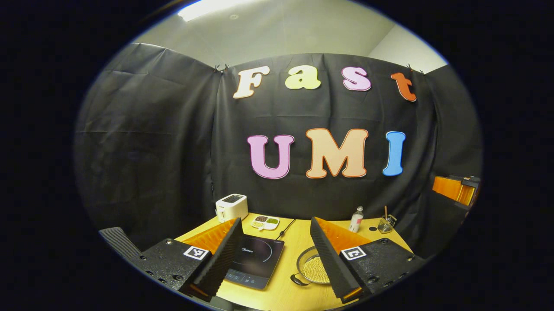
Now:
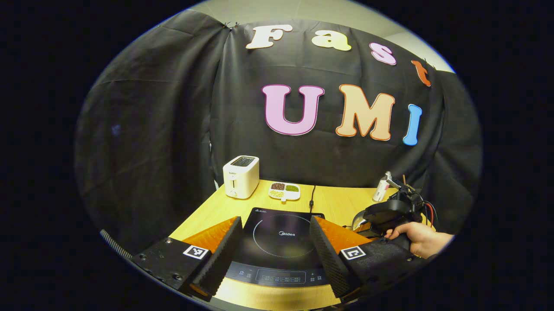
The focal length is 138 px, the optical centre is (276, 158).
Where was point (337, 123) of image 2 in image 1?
[308, 167]
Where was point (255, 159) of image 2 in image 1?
[243, 197]
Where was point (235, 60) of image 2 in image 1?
[226, 109]
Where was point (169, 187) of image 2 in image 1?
[179, 213]
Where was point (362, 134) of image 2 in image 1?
[333, 174]
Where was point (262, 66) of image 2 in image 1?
[246, 117]
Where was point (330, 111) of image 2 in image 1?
[302, 156]
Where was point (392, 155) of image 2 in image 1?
[374, 187]
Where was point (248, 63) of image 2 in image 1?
[236, 113]
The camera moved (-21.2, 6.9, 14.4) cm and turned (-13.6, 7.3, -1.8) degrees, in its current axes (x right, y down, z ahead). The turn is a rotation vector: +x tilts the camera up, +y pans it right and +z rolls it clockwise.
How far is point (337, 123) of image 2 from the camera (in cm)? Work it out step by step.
In image 1: (308, 167)
Lens distortion: too large to triangulate
Depth by eye ≈ 60.0 cm
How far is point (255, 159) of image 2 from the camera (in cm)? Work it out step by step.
In image 1: (243, 197)
Lens distortion: too large to triangulate
Depth by eye ≈ 70.5 cm
